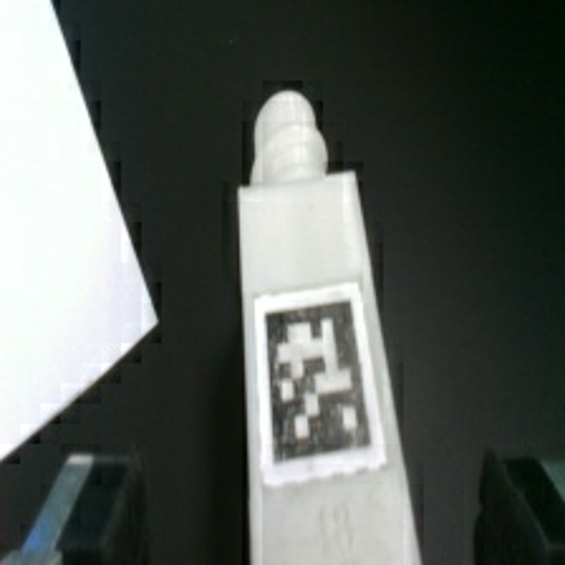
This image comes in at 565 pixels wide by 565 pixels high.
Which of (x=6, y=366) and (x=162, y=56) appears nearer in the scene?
(x=6, y=366)

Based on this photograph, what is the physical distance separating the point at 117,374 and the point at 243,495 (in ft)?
0.140

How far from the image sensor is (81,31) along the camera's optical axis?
17.0 cm

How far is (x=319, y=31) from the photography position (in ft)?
0.560

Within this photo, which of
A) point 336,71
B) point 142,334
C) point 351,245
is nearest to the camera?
point 351,245

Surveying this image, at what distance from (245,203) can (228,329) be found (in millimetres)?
30

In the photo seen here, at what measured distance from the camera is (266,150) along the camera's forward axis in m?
0.117

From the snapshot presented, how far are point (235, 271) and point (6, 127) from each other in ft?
0.314

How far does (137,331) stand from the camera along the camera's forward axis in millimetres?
121

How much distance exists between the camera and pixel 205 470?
0.352ft

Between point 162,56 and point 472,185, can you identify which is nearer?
point 472,185

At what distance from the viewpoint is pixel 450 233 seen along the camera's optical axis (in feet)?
0.442

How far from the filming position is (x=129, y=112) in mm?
153

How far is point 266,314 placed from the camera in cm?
9.0

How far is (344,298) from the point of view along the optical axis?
0.301ft

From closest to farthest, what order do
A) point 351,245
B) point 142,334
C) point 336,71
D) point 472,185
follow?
point 351,245 → point 142,334 → point 472,185 → point 336,71

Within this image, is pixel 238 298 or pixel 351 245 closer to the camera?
pixel 351 245

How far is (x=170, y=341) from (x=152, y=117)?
5.8cm

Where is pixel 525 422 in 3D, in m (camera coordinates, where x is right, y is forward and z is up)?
(0.067, 0.112, -0.023)

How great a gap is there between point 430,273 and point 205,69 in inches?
3.86

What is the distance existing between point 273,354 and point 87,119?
0.106 meters

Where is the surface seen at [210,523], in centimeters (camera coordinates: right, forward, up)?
(-2.0, 10.3, -3.6)

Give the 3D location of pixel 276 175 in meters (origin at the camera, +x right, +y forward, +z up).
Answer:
(-0.003, 0.112, 0.016)
